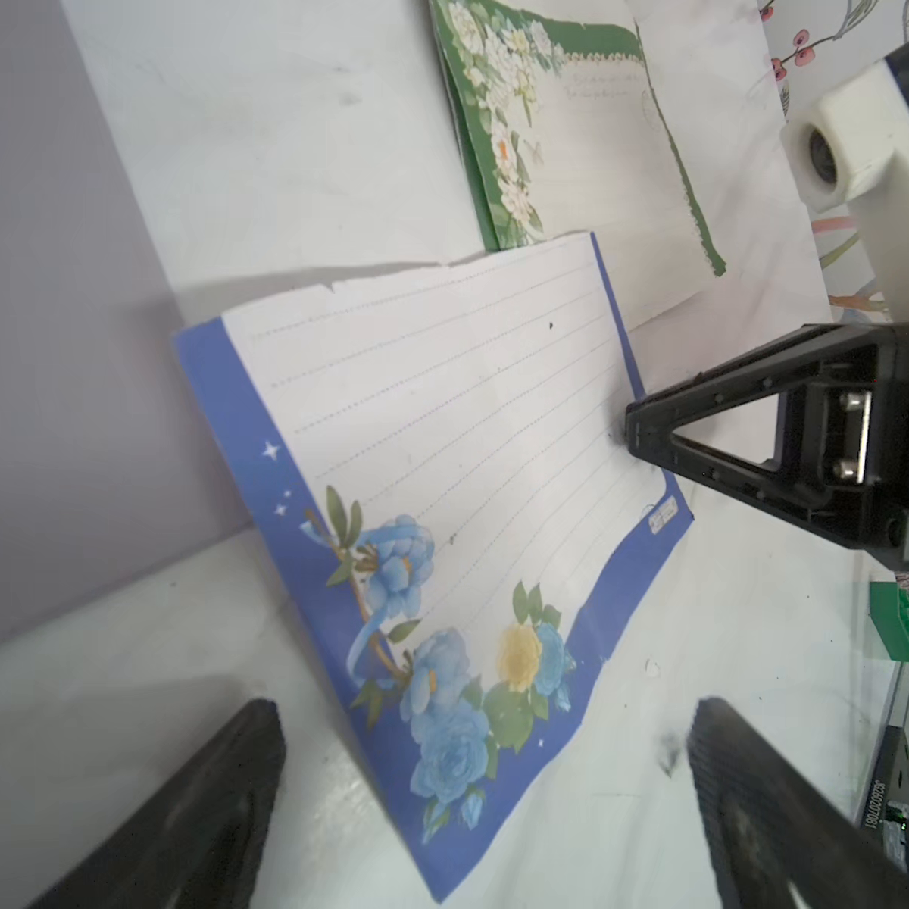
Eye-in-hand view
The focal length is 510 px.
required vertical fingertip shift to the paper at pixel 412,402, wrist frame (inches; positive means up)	1.5
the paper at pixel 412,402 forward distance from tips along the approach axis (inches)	2.2
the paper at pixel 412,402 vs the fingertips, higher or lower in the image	higher
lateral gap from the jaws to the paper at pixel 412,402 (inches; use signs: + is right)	-0.8
